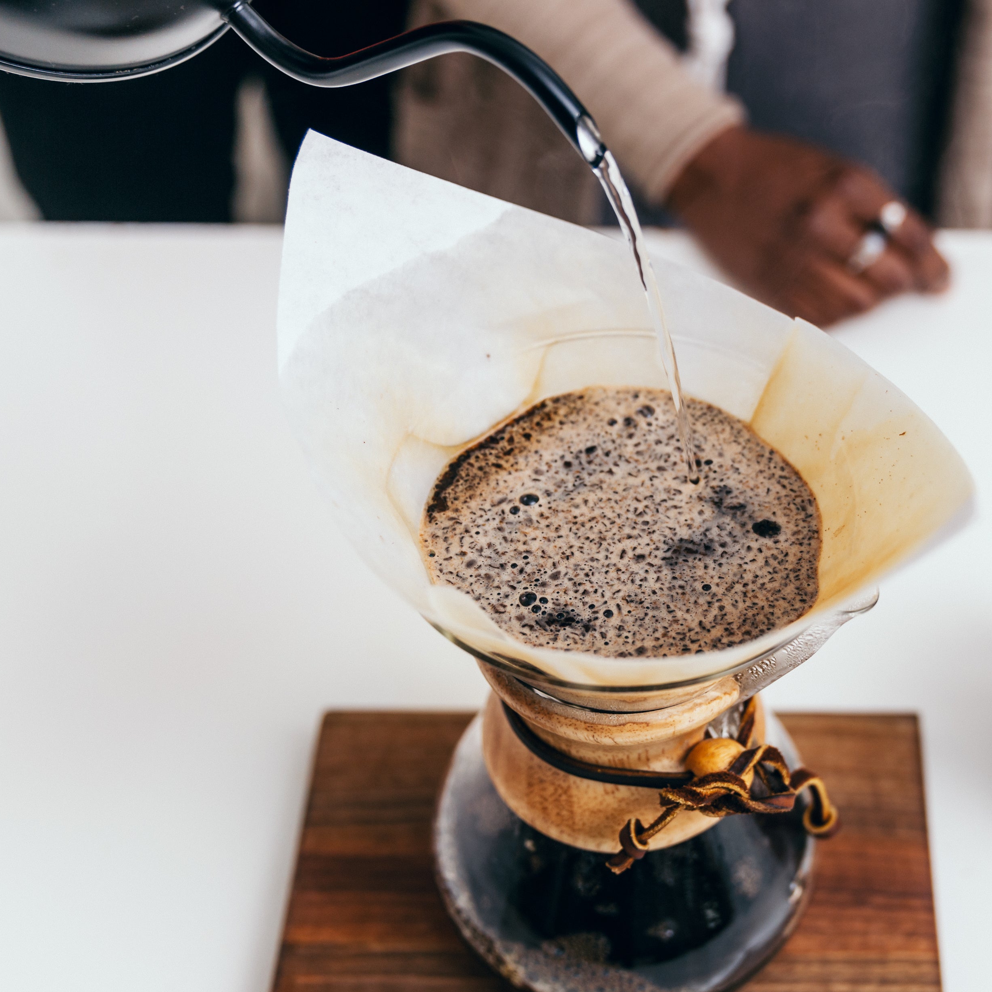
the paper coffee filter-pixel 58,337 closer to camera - the paper coffee filter
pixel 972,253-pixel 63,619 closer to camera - pixel 63,619
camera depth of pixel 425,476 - 442 millimeters
